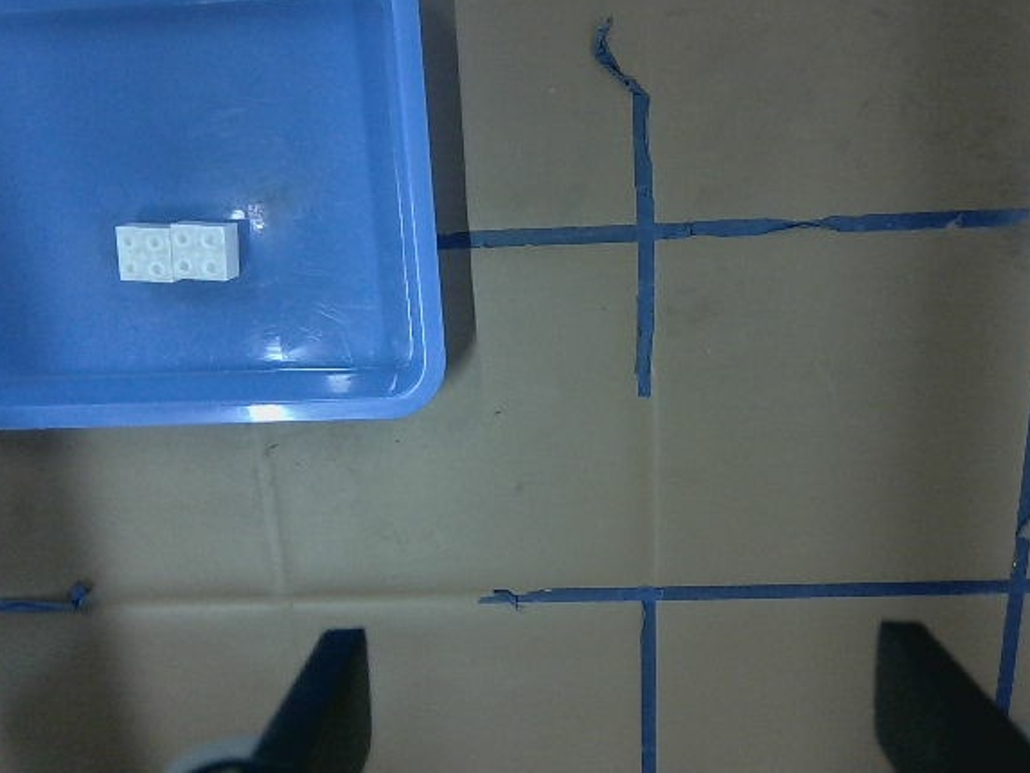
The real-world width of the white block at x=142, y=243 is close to 0.032 m.
